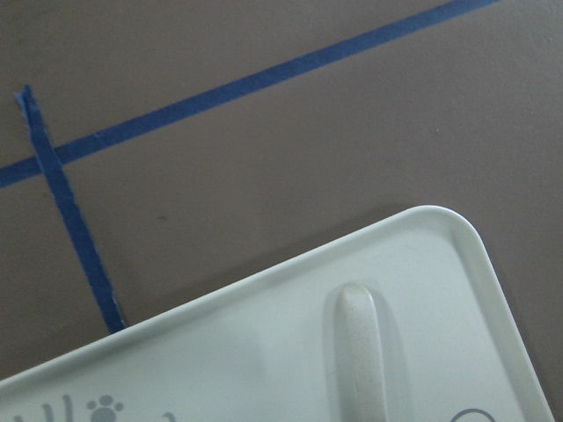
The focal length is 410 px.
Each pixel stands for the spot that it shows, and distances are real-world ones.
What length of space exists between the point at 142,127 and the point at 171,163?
0.080 ft

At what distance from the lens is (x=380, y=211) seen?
0.769ft

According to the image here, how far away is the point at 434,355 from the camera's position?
9.03 inches

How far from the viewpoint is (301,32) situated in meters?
0.237

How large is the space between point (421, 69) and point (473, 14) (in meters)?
0.052

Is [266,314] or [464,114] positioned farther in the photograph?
[464,114]

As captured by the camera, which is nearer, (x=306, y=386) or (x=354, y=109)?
(x=306, y=386)

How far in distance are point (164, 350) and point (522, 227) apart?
0.716 feet

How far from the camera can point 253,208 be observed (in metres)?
0.224

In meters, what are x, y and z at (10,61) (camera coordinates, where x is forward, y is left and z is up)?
(0.212, 0.141, 0.079)

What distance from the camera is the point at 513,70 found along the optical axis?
0.255m

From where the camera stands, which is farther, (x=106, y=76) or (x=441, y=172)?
(x=441, y=172)

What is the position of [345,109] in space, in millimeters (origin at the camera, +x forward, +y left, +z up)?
(236, -37, 60)

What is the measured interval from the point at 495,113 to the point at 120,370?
0.845 feet

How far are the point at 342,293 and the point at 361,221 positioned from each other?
42 mm

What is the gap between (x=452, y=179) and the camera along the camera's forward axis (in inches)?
9.55

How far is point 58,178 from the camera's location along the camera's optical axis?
21.0 cm

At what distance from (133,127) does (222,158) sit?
0.049m

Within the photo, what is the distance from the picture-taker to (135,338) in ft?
0.674

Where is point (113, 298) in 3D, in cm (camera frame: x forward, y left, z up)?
(20.9, 8.6, -4.4)

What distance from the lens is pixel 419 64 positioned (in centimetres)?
24.6
